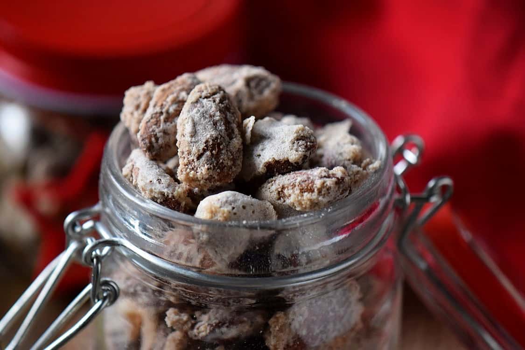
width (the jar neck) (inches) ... 2.7
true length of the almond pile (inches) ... 2.5
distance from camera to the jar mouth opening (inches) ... 8.8
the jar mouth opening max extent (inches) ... 2.7
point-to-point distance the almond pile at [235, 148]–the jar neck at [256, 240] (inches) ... 0.9
